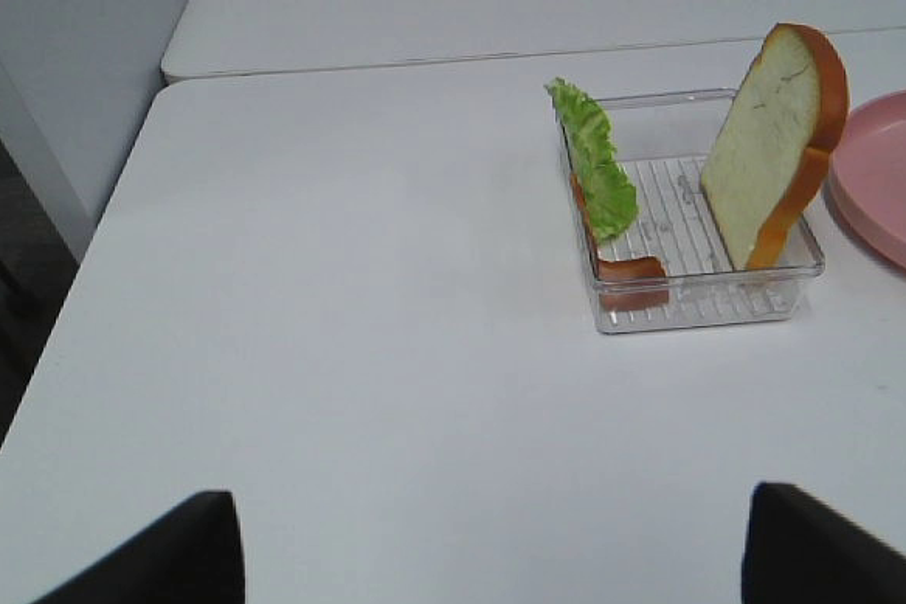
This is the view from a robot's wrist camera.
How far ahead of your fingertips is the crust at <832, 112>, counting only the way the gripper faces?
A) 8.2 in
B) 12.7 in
B
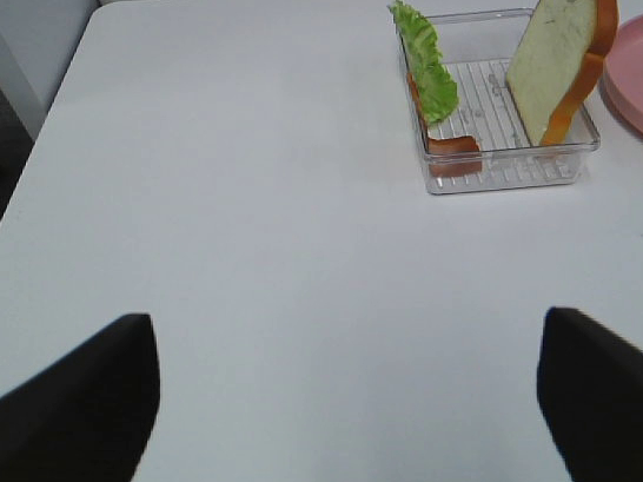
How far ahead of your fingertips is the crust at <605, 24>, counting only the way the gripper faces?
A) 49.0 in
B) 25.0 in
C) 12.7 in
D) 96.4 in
C
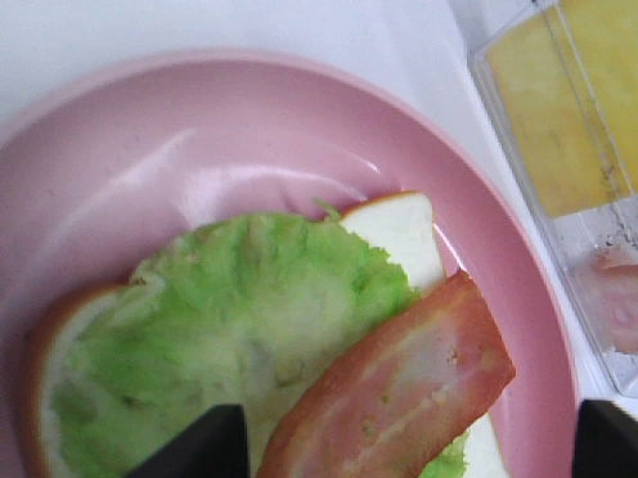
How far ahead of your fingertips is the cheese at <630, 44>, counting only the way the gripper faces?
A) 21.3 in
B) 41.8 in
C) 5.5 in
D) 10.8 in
C
